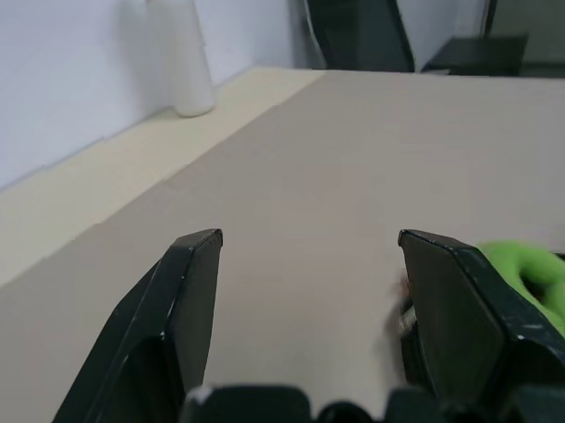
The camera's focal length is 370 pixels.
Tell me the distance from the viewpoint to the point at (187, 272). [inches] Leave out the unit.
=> 2.8
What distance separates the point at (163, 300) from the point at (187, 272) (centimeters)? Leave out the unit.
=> 0.8
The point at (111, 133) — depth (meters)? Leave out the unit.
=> 0.660
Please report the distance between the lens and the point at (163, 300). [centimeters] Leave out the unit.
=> 6.5
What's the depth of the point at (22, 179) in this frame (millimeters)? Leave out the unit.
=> 560
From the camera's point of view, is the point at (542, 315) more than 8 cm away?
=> no
